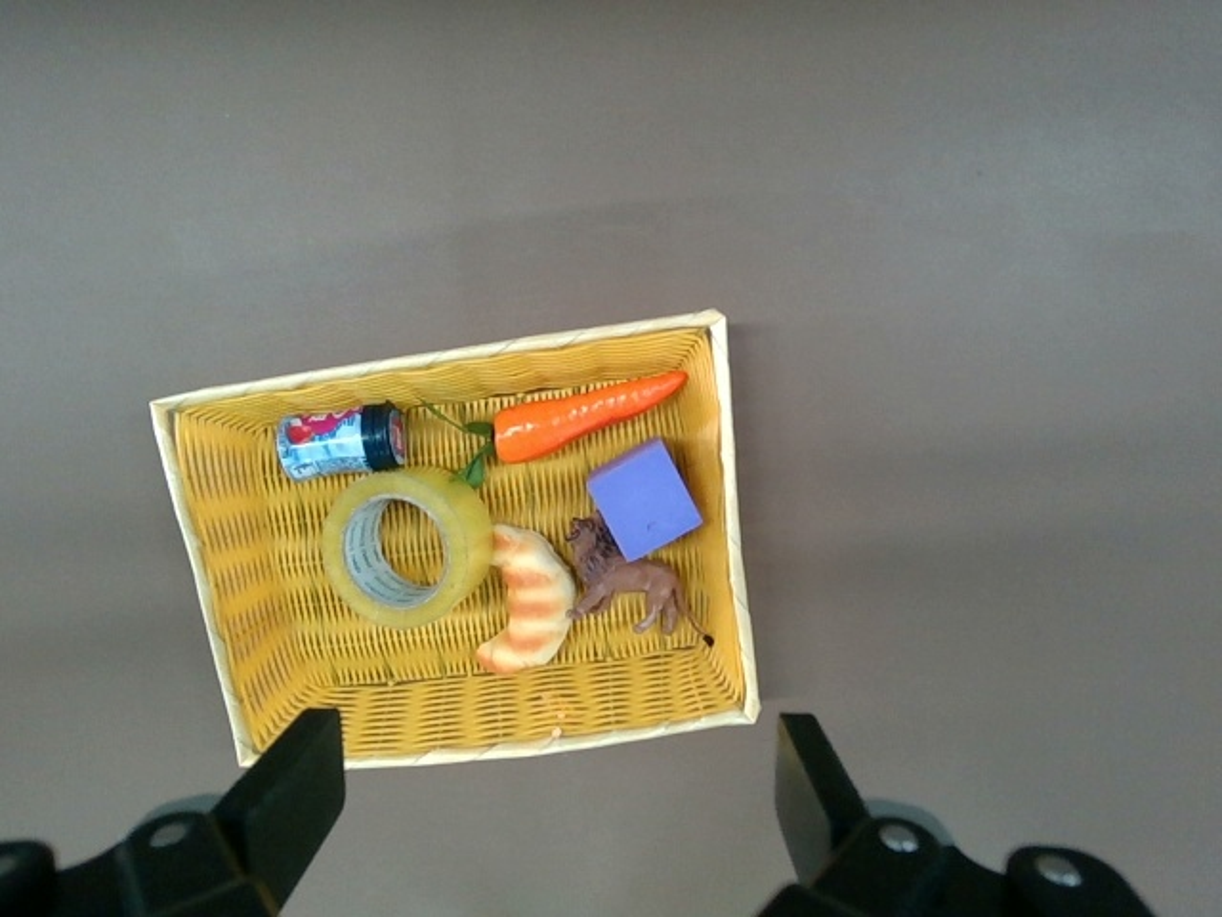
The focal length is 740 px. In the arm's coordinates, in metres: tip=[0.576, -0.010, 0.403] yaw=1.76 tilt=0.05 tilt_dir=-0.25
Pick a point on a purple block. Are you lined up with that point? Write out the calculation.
Purple block: at (638, 491)
Going straight down, the gripper lands at: (605, 467)
Offset right in the picture ~ 0.022 m
Offset up in the picture ~ -0.016 m
Picture right, in the arm's axes = (cos(yaw), sin(yaw)) = (cos(1.76), sin(1.76)) = (-0.188, 0.982)
Picture up, in the arm's axes = (-sin(yaw), cos(yaw)) = (-0.982, -0.188)
Move = offset right * picture right + offset up * picture up = 0.022 * (-0.188, 0.982) + (-0.016) * (-0.982, -0.188) = (0.012, 0.025) m
New position = tip + move = (0.576, -0.010) + (0.012, 0.025) = (0.588, 0.015) m
Length of the move = sqrt(0.012**2 + 0.025**2) = 0.028 m
Lined up (within 0.02 m)? 0.028 >= 0.02, so no
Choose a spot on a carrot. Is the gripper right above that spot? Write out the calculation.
Carrot: at (537, 428)
Going straight down, the gripper lands at: (605, 467)
Offset right in the picture ~ -0.047 m
Offset up in the picture ~ 0.026 m
Picture right, in the arm's axes = (cos(yaw), sin(yaw)) = (cos(1.76), sin(1.76)) = (-0.188, 0.982)
Picture up, in the arm's axes = (-sin(yaw), cos(yaw)) = (-0.982, -0.188)
Move = offset right * picture right + offset up * picture up = -0.047 * (-0.188, 0.982) + 0.026 * (-0.982, -0.188) = (-0.017, -0.051) m
New position = tip + move = (0.576, -0.010) + (-0.017, -0.051) = (0.559, -0.061) m
Length of the move = sqrt((-0.017)**2 + (-0.051)**2) = 0.054 m
Lined up (within 0.02 m)? 0.054 >= 0.02, so no
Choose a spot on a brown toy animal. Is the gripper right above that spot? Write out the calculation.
Brown toy animal: at (604, 572)
Going straight down, the gripper lands at: (605, 467)
Offset right in the picture ~ -0.002 m
Offset up in the picture ~ -0.080 m
Picture right, in the arm's axes = (cos(yaw), sin(yaw)) = (cos(1.76), sin(1.76)) = (-0.188, 0.982)
Picture up, in the arm's axes = (-sin(yaw), cos(yaw)) = (-0.982, -0.188)
Move = offset right * picture right + offset up * picture up = -0.002 * (-0.188, 0.982) + (-0.080) * (-0.982, -0.188) = (0.079, 0.013) m
New position = tip + move = (0.576, -0.010) + (0.079, 0.013) = (0.655, 0.003) m
Length of the move = sqrt(0.079**2 + 0.013**2) = 0.080 m
Lined up (within 0.02 m)? 0.080 >= 0.02, so no
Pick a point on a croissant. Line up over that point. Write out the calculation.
Croissant: at (537, 577)
Going straight down, the gripper lands at: (605, 467)
Offset right in the picture ~ -0.050 m
Offset up in the picture ~ -0.082 m
Picture right, in the arm's axes = (cos(yaw), sin(yaw)) = (cos(1.76), sin(1.76)) = (-0.188, 0.982)
Picture up, in the arm's axes = (-sin(yaw), cos(yaw)) = (-0.982, -0.188)
Move = offset right * picture right + offset up * picture up = -0.050 * (-0.188, 0.982) + (-0.082) * (-0.982, -0.188) = (0.090, -0.034) m
New position = tip + move = (0.576, -0.010) + (0.090, -0.034) = (0.666, -0.044) m
Length of the move = sqrt(0.090**2 + (-0.034)**2) = 0.096 m
Lined up before moving (within 0.02 m)? 0.096 >= 0.02, so no
